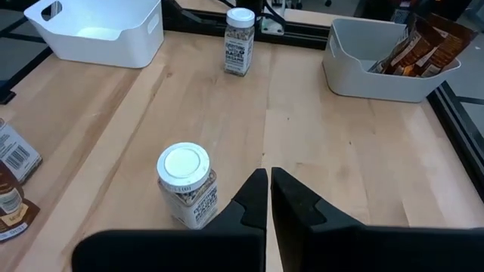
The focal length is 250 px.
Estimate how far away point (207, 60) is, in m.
0.484
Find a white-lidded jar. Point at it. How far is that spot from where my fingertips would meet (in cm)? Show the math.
Where the fingertips would meet: at (267, 178), depth: about 10.9 cm
White-lidded jar: at (187, 180), depth: about 19.9 cm
Ahead = object depth - fingertip depth = 19.9 - 10.9 = 9.0 cm
Right of the fingertips: about -5.7 cm
Down from the fingertips: about 1.8 cm
Total distance = sqrt(ahead^2 + right^2 + down^2) = sqrt(9.0^2 + (-5.7)^2 + 1.8^2) = 10.8 cm
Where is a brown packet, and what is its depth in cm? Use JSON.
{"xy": [457, 35], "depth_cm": 37.8}
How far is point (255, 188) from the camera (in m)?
0.084
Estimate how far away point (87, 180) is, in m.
0.305
